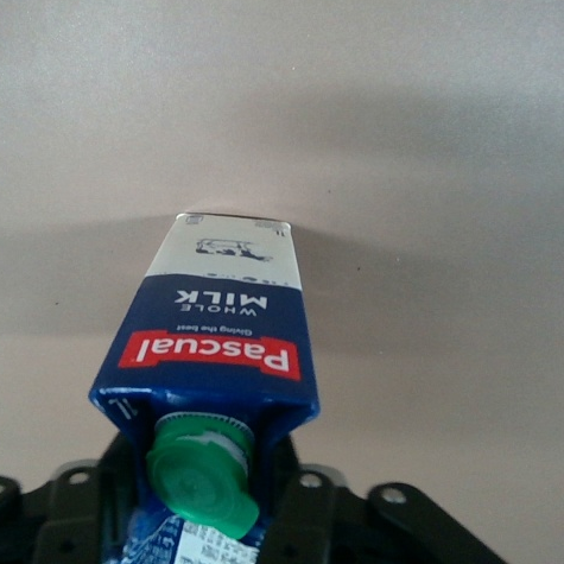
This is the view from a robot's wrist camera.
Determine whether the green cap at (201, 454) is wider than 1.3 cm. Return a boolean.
True
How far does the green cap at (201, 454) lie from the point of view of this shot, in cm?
12.4
